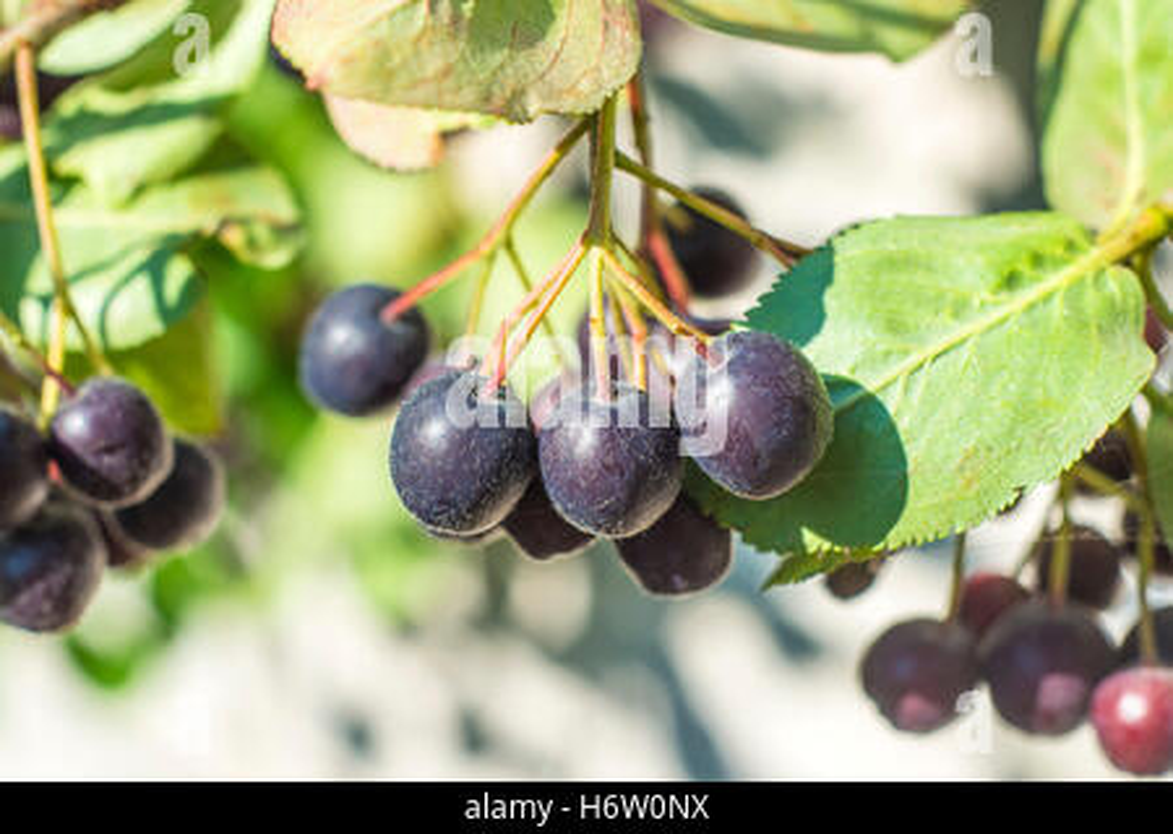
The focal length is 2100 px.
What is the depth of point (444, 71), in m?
0.127
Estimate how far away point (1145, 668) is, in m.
0.170
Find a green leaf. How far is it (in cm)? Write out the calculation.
Position in the image: (947, 376)
Opposite edges: (738, 527), (1109, 256)
Apparent span = √((1109 − 738)² + (527 − 256)²) = 459 px
Physical span ≈ 3.1 cm
Depth = focal length × physical span / apparent span = 2100 × 3.1 / 459 = 14.2 cm
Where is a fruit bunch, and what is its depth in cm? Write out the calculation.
Position in the image: (593, 413)
Opposite edges: (306, 392), (827, 397)
Apparent span = √((827 − 306)² + (397 − 392)²) = 521 px
Physical span ≈ 3.4 cm
Depth = focal length × physical span / apparent span = 2100 × 3.4 / 521 = 13.7 cm
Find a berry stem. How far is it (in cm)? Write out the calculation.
Position in the image: (48, 233)
Opposite edges: (22, 43), (56, 407)
Apparent span = √((56 − 22)² + (407 − 43)²) = 366 px
Physical span ≈ 2.9 cm
Depth = focal length × physical span / apparent span = 2100 × 2.9 / 366 = 16.6 cm
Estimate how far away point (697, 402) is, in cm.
13.4
